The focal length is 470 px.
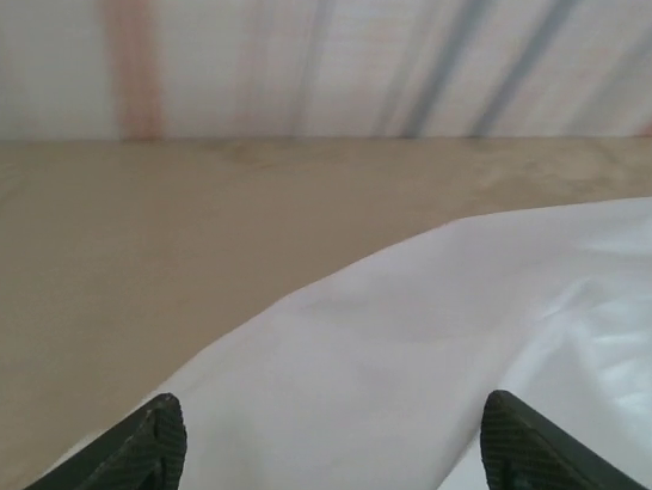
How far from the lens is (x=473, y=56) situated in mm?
426

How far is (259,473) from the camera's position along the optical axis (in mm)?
298

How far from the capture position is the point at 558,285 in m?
0.42

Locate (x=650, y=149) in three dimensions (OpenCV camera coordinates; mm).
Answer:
(414, -121, 591)

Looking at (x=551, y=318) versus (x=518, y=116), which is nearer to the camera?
(x=551, y=318)

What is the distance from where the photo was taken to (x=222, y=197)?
40.5 centimetres

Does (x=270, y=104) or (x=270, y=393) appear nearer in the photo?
(x=270, y=393)

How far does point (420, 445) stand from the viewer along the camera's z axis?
33.1 cm

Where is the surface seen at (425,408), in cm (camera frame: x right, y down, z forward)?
(7.5, 12.2, 34.6)

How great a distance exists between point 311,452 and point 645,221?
43.8cm

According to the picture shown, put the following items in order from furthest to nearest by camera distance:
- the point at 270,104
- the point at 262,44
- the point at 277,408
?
the point at 270,104, the point at 262,44, the point at 277,408

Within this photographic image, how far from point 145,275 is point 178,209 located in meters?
0.07

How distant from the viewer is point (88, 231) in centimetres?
36.0

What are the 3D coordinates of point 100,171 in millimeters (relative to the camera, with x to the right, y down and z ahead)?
(-189, -61, 390)

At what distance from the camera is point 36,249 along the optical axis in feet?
1.12

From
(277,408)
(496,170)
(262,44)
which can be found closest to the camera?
(277,408)

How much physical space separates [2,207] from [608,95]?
60.2 cm

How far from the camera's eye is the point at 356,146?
1.552 ft

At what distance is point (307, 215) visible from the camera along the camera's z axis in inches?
16.35

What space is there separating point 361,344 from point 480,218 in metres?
0.19

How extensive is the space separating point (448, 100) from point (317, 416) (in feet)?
1.07

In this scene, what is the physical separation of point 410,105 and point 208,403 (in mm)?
328

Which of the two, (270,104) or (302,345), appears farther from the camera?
(270,104)
